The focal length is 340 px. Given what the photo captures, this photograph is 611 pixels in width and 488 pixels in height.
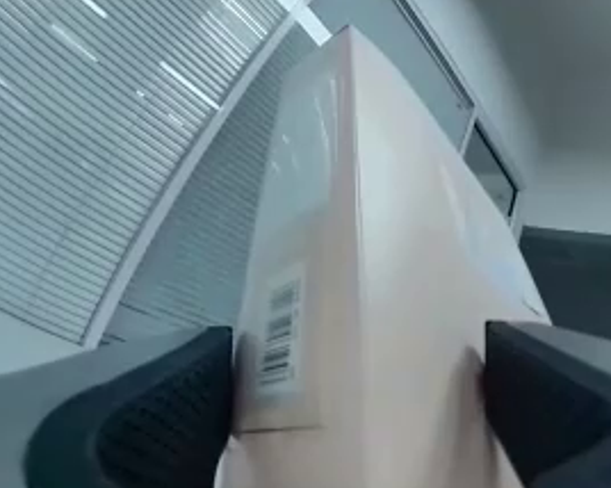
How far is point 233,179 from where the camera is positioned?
3.237 feet

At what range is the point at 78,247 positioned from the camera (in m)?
0.790

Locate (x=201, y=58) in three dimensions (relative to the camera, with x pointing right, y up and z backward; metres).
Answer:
(-0.299, 0.489, -0.836)

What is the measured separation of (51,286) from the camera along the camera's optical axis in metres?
0.771

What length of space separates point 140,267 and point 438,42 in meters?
1.505

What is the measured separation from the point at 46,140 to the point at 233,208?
0.516 meters

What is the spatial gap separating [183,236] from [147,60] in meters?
0.471

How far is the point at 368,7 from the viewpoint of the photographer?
1.106 m

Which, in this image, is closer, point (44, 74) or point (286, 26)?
point (44, 74)

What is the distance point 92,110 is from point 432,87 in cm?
136.5

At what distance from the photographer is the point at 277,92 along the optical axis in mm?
992

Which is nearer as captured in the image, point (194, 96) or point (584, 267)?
point (194, 96)

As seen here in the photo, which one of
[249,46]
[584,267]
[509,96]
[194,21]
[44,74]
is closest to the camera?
[44,74]

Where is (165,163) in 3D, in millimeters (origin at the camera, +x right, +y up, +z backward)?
(-368, 197, -861)

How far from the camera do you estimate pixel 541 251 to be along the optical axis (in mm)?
3764

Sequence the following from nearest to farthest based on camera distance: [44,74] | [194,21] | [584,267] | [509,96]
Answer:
[44,74]
[194,21]
[509,96]
[584,267]

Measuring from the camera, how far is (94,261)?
2.690 ft

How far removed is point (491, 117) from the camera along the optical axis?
68.33 inches

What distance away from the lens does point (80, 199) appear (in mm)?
768

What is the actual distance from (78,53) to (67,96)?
4.20 inches

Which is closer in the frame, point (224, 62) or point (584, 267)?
point (224, 62)

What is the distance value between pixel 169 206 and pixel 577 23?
2878mm

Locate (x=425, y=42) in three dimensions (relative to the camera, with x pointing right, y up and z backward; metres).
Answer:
(0.543, 0.916, -1.324)
